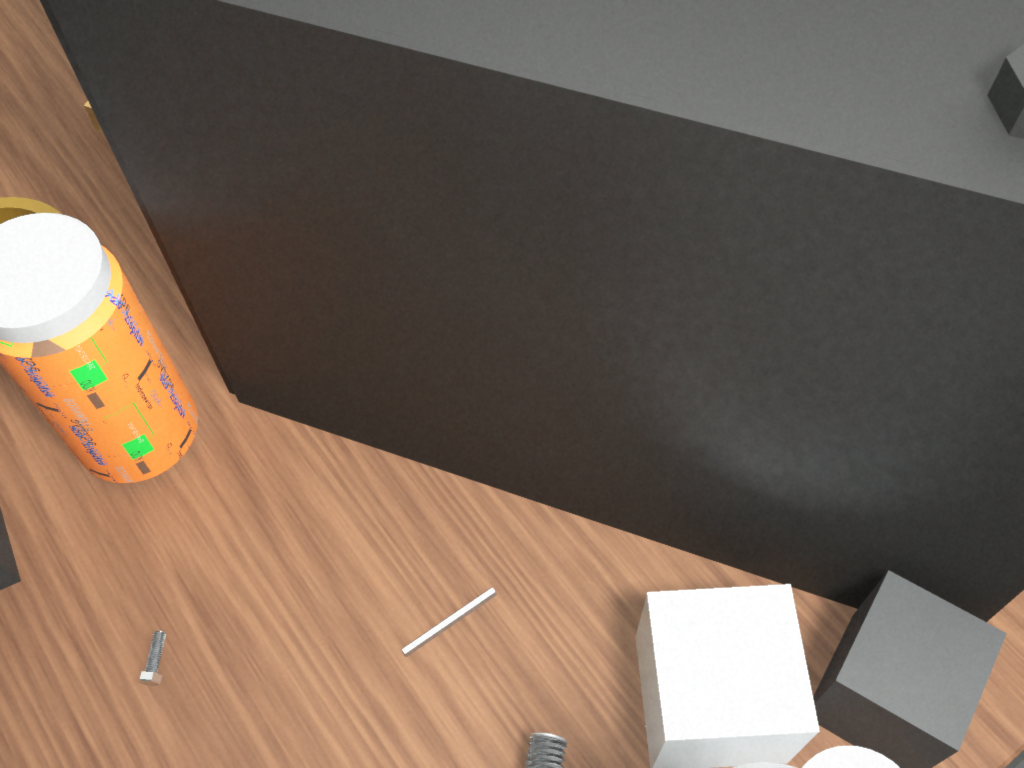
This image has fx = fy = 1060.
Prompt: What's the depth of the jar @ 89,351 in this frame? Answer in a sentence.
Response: The camera is separated from the jar @ 89,351 by 44.1 centimetres.

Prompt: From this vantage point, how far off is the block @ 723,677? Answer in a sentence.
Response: The block @ 723,677 lies at roughly 42.3 centimetres from the camera.

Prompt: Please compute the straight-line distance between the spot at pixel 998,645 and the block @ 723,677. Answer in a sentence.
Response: The distance of the spot at pixel 998,645 from the block @ 723,677 is about 11.4 centimetres.

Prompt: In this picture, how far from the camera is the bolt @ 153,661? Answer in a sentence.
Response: From the viewpoint of this photo, the bolt @ 153,661 is 48.4 centimetres away.

